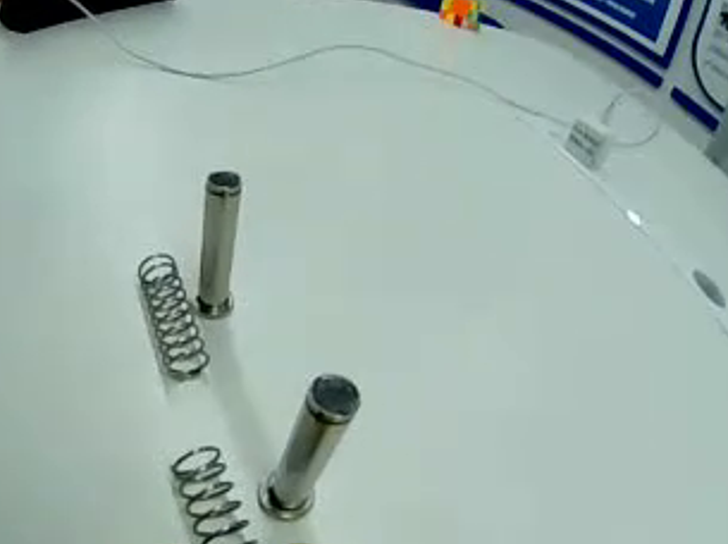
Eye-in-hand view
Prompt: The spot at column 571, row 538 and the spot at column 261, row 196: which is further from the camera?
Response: spot at column 261, row 196

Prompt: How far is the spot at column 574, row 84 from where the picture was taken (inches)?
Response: 29.0

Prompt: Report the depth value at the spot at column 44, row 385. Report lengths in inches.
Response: 5.4

